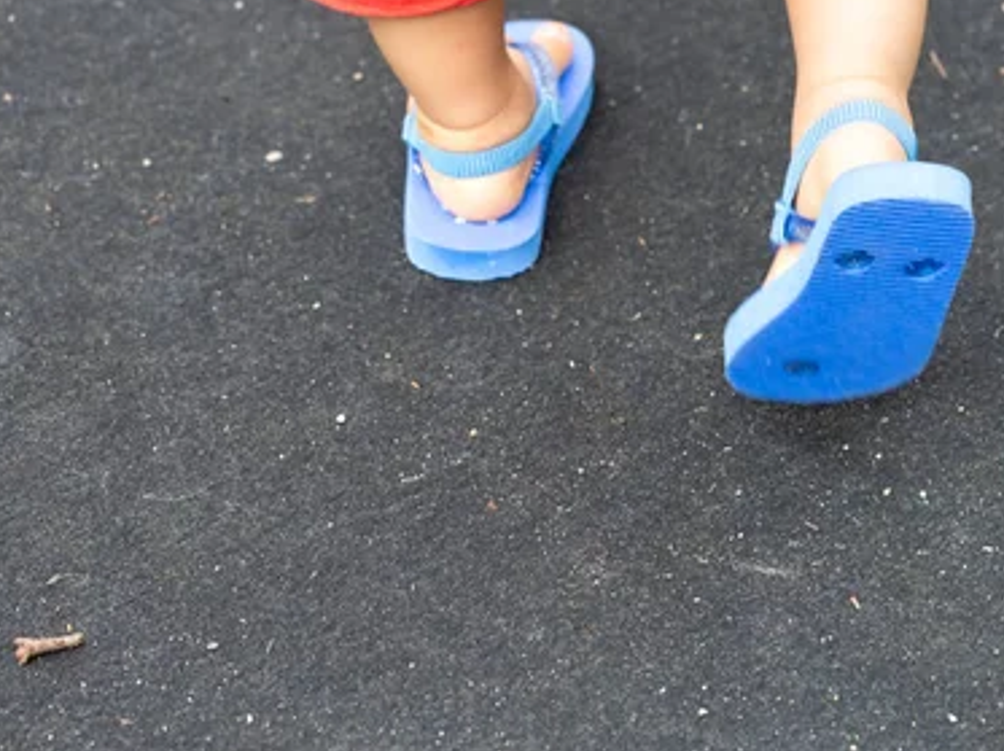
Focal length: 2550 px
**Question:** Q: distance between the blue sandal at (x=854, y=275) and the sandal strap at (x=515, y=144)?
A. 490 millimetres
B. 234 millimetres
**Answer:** B

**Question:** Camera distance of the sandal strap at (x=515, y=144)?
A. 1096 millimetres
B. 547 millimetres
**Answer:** A

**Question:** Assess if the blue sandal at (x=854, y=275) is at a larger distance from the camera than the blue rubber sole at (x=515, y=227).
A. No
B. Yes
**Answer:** A

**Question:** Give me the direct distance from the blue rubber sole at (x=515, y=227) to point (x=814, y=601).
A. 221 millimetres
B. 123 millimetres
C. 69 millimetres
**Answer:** A

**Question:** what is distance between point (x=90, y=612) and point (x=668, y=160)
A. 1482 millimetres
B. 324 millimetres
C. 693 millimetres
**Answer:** B

